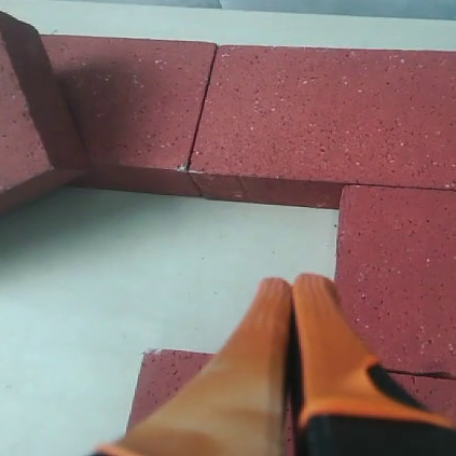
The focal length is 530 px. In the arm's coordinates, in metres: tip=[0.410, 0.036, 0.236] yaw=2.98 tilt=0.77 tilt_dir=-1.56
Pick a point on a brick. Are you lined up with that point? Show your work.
Brick: pixel (16, 142)
Going straight down, the gripper lands at: (342, 368)
Error right in the picture ≈ -0.206 m
Error up in the picture ≈ 0.134 m
Picture right, in the arm's axes = (cos(yaw), sin(yaw)) = (cos(2.98), sin(2.98)) = (-0.987, 0.161)
Picture up, in the arm's axes = (-sin(yaw), cos(yaw)) = (-0.161, -0.987)
Move = error right × picture right + error up × picture up = -0.206 × (-0.987, 0.161) + 0.134 × (-0.161, -0.987) = (0.182, -0.165) m
Target = tip + move = (0.410, 0.036) + (0.182, -0.165) = (0.592, -0.129) m
Distance to move = √(0.182² + (-0.165)²) = 0.246 m
Lined up (within 0.02 m)? 0.246 ≥ 0.02, so no
